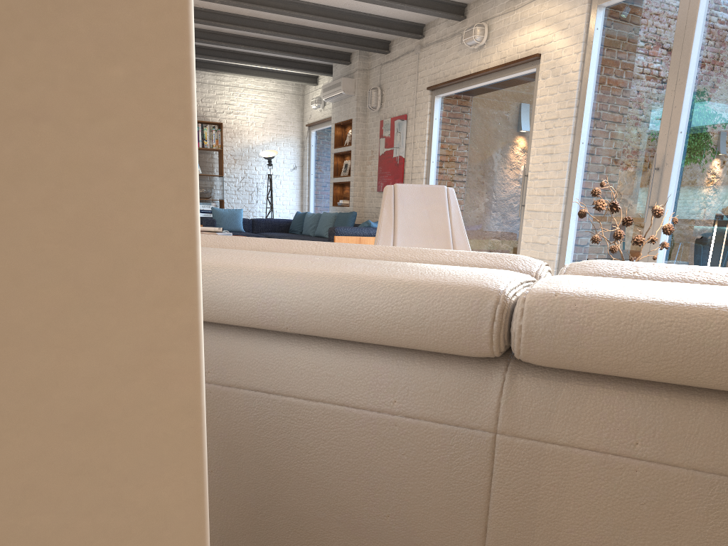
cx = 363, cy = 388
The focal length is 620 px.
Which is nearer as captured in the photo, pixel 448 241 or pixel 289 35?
pixel 448 241

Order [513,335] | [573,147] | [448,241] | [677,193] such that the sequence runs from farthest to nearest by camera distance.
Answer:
[573,147], [677,193], [448,241], [513,335]

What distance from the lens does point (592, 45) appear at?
5.28m

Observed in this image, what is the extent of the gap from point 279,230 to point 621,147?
6.68 m

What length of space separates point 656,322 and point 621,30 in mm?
5572

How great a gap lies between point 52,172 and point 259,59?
1032 centimetres

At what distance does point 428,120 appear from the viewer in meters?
7.65

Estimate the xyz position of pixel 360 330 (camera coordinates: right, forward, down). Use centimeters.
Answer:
(-1, 80, -8)

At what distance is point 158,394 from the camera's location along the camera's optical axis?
44 centimetres

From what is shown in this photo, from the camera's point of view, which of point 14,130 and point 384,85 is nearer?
point 14,130

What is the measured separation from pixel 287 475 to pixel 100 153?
23.6 inches

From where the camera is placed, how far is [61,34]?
1.17 ft

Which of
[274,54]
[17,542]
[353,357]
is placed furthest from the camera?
[274,54]

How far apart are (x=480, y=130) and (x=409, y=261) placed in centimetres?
653

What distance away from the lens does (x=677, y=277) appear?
865 millimetres

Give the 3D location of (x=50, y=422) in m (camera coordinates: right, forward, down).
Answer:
(-0.21, 0.41, 0.02)

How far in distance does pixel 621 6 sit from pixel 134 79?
5.96m

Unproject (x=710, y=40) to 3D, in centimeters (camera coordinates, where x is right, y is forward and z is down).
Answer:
(246, 440, -247)

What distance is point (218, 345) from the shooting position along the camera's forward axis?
0.93m

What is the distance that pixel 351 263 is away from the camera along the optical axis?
863 millimetres

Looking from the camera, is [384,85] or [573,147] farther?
[384,85]

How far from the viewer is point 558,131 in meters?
5.67

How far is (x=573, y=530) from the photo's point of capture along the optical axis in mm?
748
